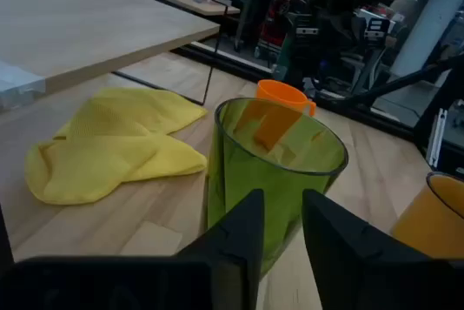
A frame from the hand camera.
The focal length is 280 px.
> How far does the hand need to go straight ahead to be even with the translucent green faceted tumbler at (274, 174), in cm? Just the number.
4.4
